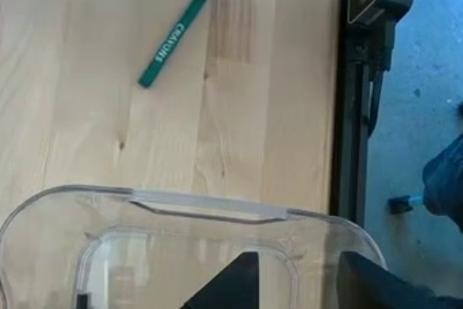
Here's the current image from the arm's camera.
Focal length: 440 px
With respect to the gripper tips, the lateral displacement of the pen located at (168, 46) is 0.073 meters to the left.
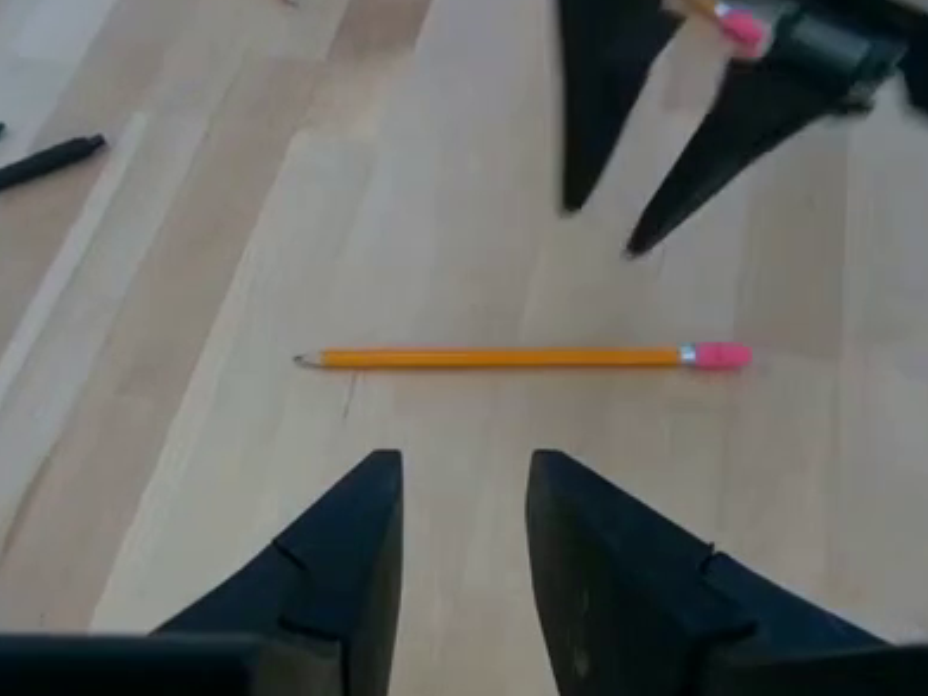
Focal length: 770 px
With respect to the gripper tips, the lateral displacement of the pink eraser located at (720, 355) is 0.132 meters to the right.
